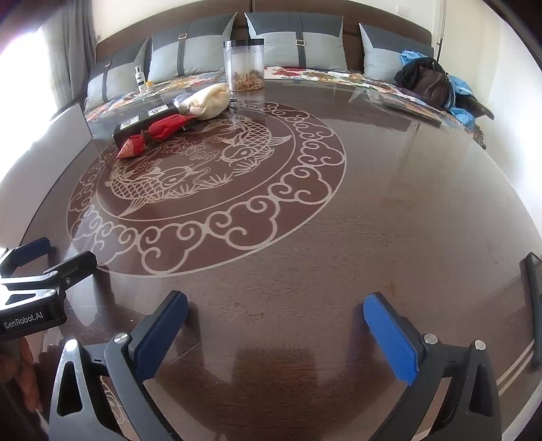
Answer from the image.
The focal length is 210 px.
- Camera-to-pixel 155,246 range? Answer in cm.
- Approx. 13.7 centimeters
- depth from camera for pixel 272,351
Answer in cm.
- Approx. 9.9 centimeters
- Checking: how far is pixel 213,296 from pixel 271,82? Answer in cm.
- Approx. 49.5 centimeters
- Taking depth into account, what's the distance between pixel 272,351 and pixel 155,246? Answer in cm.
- Approx. 11.0 centimeters
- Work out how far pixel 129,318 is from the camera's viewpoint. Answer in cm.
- Approx. 10.4 centimeters
